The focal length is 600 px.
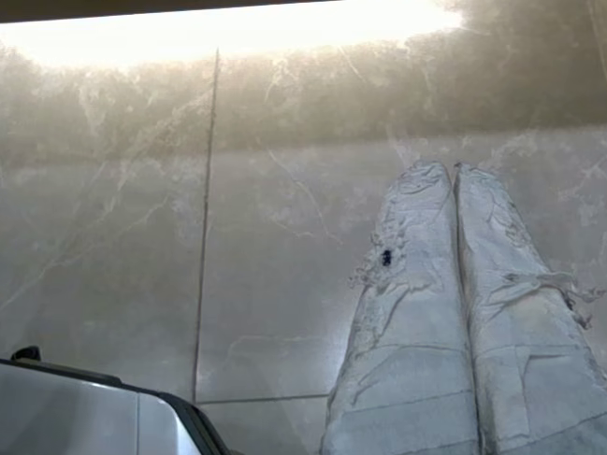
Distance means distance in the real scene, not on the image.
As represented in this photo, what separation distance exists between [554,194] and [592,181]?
0.188 feet

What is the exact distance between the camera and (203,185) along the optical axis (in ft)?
2.774

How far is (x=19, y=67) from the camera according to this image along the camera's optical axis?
3.190ft

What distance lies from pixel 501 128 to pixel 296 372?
1.399 feet

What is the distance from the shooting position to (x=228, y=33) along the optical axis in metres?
0.940

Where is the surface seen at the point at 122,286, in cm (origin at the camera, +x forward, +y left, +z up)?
(80.9, 22.4, -7.5)

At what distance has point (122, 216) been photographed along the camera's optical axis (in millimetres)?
847

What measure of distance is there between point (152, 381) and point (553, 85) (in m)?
0.664

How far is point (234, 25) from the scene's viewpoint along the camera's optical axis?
3.096ft

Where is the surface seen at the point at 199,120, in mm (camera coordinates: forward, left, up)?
(887, 143, 151)

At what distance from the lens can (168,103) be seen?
2.973 ft

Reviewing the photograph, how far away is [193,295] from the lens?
78.7cm

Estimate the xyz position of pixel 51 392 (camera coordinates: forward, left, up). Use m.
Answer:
(0.511, 0.195, -0.130)

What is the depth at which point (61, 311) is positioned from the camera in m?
0.809

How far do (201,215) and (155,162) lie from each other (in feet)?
0.360

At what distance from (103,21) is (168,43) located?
0.120 m

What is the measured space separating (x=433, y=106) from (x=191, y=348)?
1.498ft

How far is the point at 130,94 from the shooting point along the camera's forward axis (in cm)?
92.2
